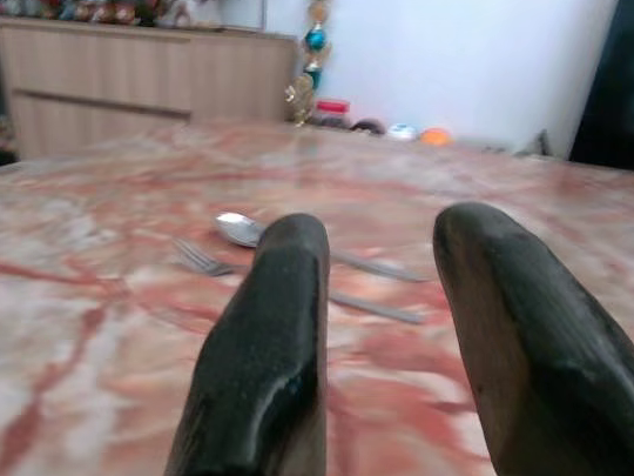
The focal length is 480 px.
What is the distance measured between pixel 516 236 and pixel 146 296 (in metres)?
0.29

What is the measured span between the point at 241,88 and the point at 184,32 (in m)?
0.25

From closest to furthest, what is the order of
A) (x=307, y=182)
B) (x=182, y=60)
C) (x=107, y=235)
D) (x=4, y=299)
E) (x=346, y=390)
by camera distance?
(x=346, y=390), (x=4, y=299), (x=107, y=235), (x=307, y=182), (x=182, y=60)

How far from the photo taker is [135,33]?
1.04m

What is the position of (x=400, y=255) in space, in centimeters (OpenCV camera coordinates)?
(7.4, 1.6, 41.5)

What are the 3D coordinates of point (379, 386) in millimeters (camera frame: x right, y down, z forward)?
(34, 81, 257)

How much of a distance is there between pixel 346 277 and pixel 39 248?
249mm

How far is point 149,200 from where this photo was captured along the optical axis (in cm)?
50.0

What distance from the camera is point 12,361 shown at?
25.6 centimetres

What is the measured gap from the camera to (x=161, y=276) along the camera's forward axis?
13.82 inches

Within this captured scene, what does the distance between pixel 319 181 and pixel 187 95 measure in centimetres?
58.8

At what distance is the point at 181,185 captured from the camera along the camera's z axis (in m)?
0.56

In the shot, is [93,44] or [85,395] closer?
[85,395]

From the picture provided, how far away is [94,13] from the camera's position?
3.645 feet

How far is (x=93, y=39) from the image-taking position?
3.562ft

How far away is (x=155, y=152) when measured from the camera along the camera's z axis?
2.290ft

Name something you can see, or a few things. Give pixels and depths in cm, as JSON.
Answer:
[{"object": "spoon", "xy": [241, 228], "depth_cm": 39.8}, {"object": "fork", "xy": [199, 256], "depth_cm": 38.5}]

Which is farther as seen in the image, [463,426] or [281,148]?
[281,148]
